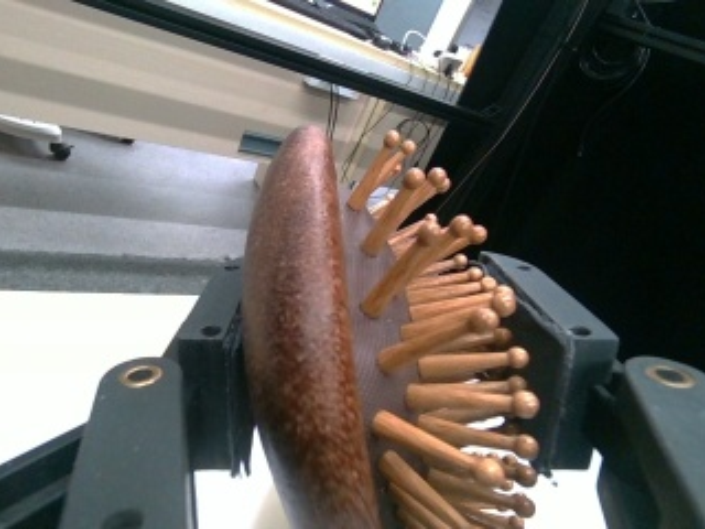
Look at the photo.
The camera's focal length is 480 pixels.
the hairbrush at pixel (318, 364) depth from viewpoint	6 centimetres.
estimated depth of point (137, 177)	171 centimetres.
nearest pick (point (38, 150), point (617, 73))	Point (617, 73).
lens-to-point (252, 95) distance	130 centimetres.
estimated 3D distance, the hairbrush at pixel (318, 364) to point (137, 177)	186 centimetres.
